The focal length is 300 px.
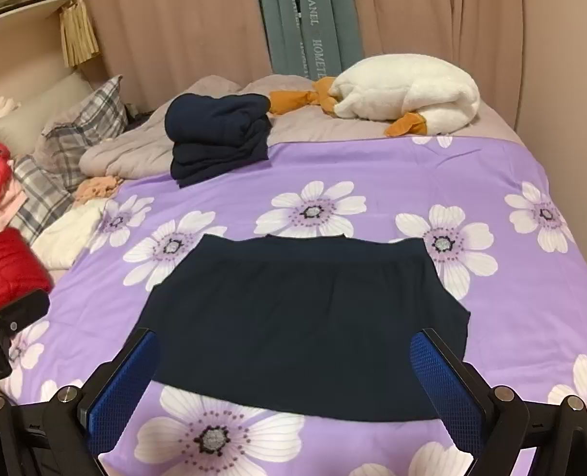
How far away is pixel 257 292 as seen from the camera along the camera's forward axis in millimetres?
511

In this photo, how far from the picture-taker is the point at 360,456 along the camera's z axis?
0.963 feet

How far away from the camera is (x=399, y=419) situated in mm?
314

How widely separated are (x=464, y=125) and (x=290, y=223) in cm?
64.1

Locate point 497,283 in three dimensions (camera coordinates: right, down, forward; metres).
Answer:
(0.374, 0.081, 0.445)

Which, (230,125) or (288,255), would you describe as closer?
(288,255)

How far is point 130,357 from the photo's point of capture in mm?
82

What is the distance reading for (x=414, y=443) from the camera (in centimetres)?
29.2

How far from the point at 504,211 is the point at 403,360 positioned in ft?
1.51

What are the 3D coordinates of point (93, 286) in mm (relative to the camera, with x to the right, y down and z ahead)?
(-487, 118, 599)

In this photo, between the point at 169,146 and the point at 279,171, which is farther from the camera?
the point at 169,146

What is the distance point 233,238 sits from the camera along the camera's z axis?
654 mm

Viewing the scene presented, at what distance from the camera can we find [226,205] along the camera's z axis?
0.76m

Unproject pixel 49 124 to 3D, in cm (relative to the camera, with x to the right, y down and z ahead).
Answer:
(-98.0, -46.3, 82.7)

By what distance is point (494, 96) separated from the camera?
3.852ft

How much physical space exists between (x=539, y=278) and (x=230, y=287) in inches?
23.68

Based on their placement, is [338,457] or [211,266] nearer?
[338,457]

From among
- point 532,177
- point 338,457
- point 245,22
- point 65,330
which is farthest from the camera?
point 245,22

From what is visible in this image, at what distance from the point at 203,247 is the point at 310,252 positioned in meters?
0.23

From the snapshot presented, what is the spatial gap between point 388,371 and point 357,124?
2.460 feet

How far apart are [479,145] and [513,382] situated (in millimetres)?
655

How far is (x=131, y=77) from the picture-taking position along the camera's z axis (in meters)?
1.41

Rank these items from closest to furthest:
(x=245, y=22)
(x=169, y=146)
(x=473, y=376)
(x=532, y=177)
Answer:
(x=473, y=376) → (x=532, y=177) → (x=169, y=146) → (x=245, y=22)
